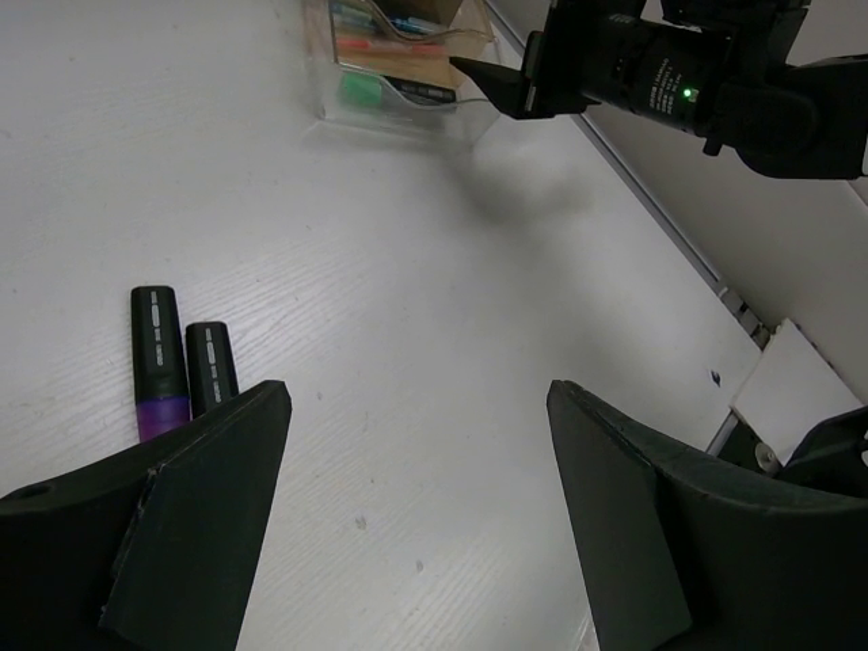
Query: How much lateral travel brings the tool tip in line with the dark purple-ended pen, in centimeters? Tell me briefly.
Result: Probably 15.3cm to the left.
Query: How deep is the dark purple-ended pen relative to the fingertips, in the gripper's pointing direction, in centimeters? Tell me briefly.
Result: I'd say 10.1cm.
